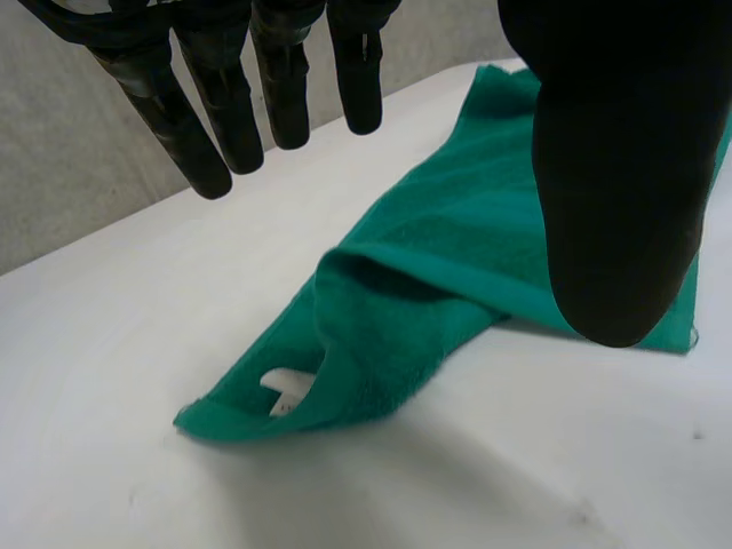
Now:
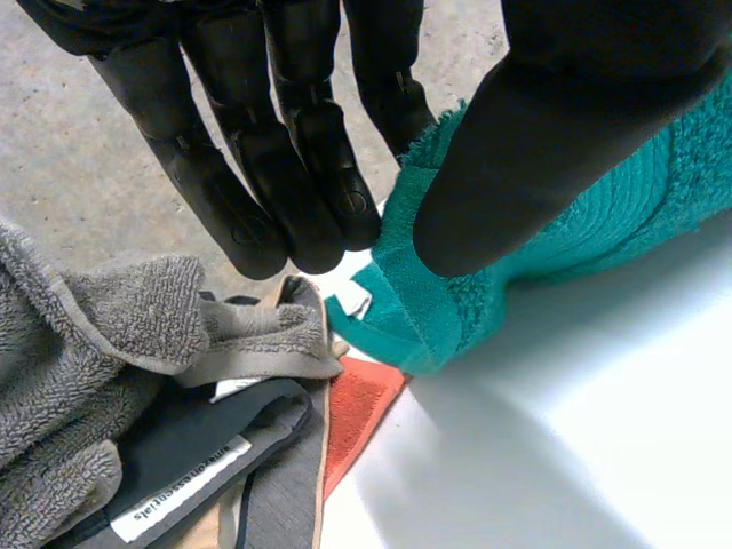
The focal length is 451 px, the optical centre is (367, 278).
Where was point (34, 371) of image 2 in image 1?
out of view
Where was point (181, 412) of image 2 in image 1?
out of view
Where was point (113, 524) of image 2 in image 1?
out of view
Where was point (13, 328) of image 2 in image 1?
out of view
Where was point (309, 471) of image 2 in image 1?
out of view
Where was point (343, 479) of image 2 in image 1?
out of view
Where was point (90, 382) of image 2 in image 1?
out of view
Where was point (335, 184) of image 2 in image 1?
moved
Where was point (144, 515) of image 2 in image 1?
out of view
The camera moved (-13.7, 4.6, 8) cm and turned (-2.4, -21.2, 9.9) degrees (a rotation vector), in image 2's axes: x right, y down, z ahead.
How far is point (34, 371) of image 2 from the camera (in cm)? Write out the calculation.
In image 1: out of view, so can't triangulate
Estimated depth ≈ 19.8 cm
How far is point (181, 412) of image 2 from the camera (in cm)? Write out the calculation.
In image 1: out of view, so can't triangulate
Estimated depth ≈ 25.1 cm
